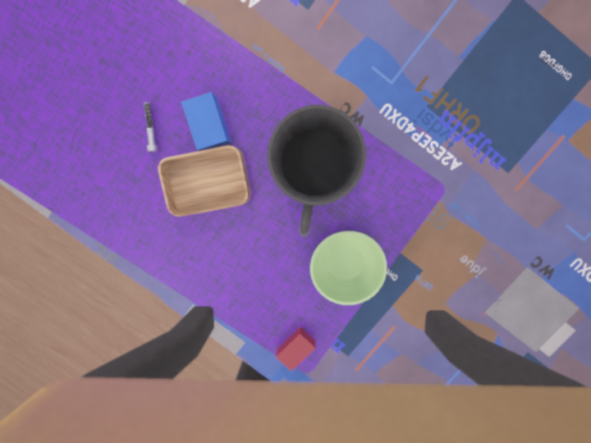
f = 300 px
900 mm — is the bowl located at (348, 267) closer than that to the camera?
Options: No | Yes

Yes

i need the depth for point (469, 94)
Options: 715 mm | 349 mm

349 mm

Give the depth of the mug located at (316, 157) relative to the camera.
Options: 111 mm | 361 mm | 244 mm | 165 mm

361 mm

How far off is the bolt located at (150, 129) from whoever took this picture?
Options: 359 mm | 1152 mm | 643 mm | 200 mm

359 mm

